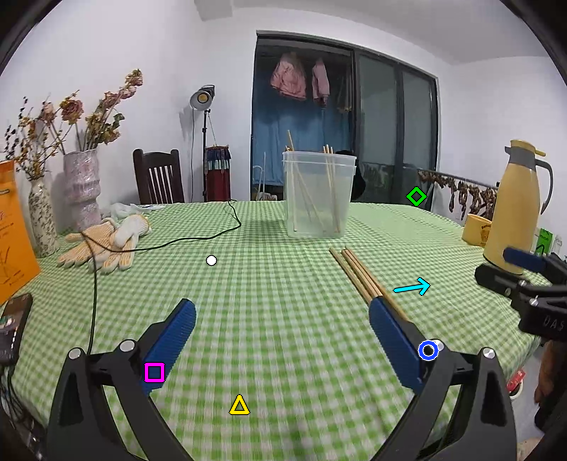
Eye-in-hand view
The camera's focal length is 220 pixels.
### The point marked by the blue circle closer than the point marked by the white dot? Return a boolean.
True

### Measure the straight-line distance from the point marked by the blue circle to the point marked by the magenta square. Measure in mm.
105

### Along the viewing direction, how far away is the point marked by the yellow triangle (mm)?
127

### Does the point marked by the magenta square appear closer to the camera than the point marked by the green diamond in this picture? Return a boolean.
True

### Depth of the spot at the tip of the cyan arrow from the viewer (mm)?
278

